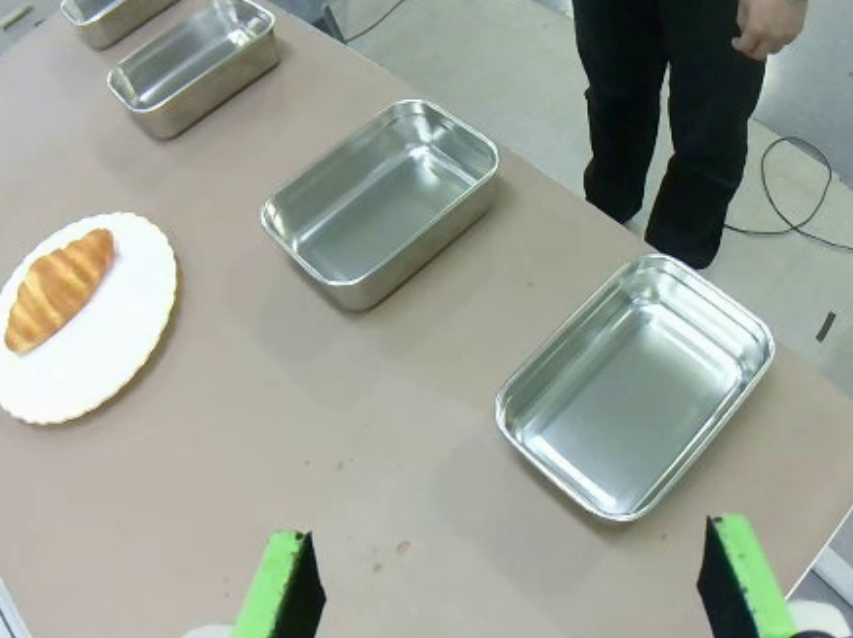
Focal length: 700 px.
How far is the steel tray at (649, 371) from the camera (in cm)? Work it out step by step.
True size ≈ 18.3 cm
Edges: (552, 482), (710, 285)
Size in pixels = √((710 - 552)² + (482 - 285)²) = 253 px
Depth = focal length × true size / size in pixels = 700 × 18.3 / 253 = 50.6 cm
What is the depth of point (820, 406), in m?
0.507
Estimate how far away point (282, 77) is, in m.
0.727
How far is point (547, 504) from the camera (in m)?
0.489
